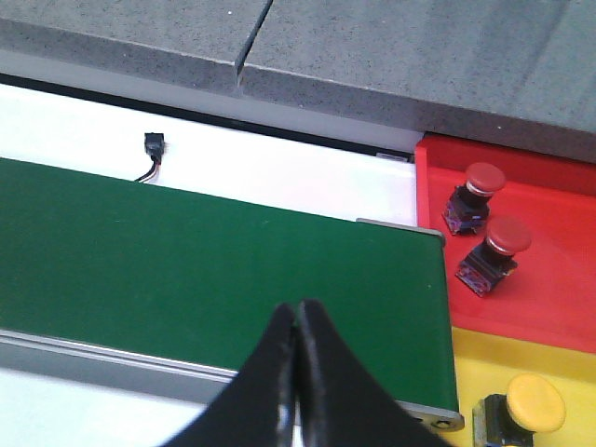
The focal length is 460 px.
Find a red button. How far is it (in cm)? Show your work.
Position in the image: (507, 235)
Opposite edges: (487, 235), (530, 235)
Span in pixels = 530 - 487 = 43 px
Actual span ≈ 3.6 cm
Distance from the camera = focal length × actual span / span in pixels = 460 × 3.6 / 43 = 38.5 cm
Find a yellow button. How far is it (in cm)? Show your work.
Position in the image: (535, 402)
Opposite edges: (507, 402), (563, 402)
Span in pixels = 563 - 507 = 56 px
Actual span ≈ 3.8 cm
Distance from the camera = focal length × actual span / span in pixels = 460 × 3.8 / 56 = 31.2 cm
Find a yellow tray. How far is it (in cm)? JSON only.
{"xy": [489, 360], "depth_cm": 39.6}
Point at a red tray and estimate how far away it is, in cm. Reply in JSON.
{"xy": [545, 303], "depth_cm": 44.8}
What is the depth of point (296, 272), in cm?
35.7
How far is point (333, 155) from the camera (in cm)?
55.9
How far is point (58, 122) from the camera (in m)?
0.544
